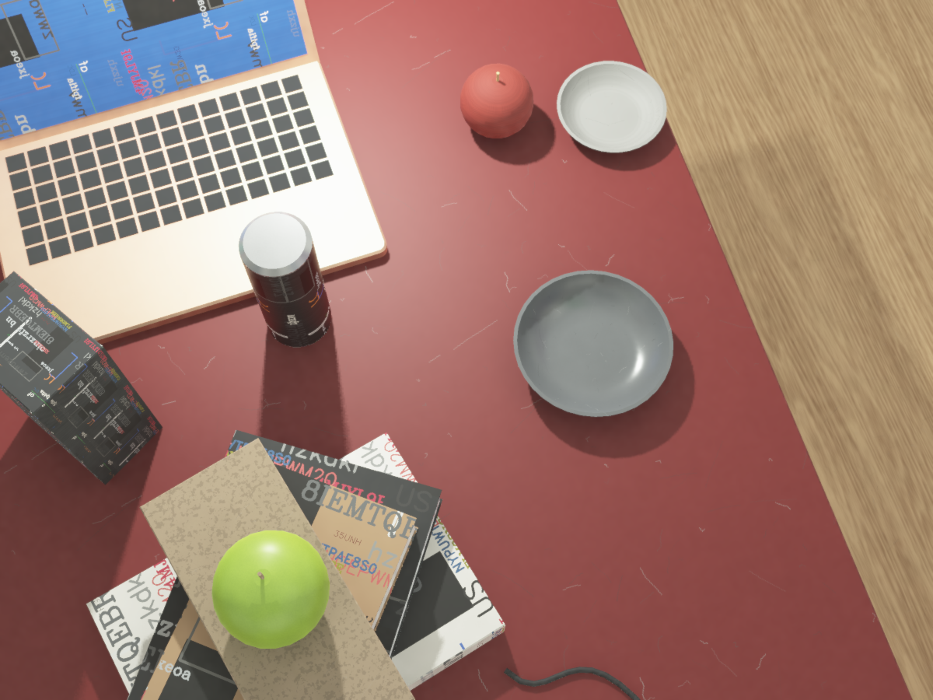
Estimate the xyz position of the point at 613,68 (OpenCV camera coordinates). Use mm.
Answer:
(131, -252, 1013)

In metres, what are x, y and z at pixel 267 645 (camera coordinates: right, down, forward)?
(-0.121, 0.179, 0.688)

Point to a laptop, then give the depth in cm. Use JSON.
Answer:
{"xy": [165, 153], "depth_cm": 98.1}

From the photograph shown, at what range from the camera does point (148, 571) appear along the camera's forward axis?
82.2 cm

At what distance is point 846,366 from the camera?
1.781 metres

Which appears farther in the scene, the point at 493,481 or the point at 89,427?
the point at 493,481

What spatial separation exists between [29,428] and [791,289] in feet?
4.238

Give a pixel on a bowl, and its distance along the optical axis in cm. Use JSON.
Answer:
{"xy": [611, 106], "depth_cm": 101.0}

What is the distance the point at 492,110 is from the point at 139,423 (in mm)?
385

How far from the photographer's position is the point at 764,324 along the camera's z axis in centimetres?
181.0

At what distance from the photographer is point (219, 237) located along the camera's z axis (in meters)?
0.948

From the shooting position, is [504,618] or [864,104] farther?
[864,104]

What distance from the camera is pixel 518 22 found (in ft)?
3.451

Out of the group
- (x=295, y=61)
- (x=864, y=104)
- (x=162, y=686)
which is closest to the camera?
(x=162, y=686)

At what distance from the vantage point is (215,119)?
99.4cm

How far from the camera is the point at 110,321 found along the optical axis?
3.010 feet

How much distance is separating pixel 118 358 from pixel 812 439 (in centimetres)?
115.9

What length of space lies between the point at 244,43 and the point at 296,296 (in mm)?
283

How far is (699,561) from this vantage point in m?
0.852
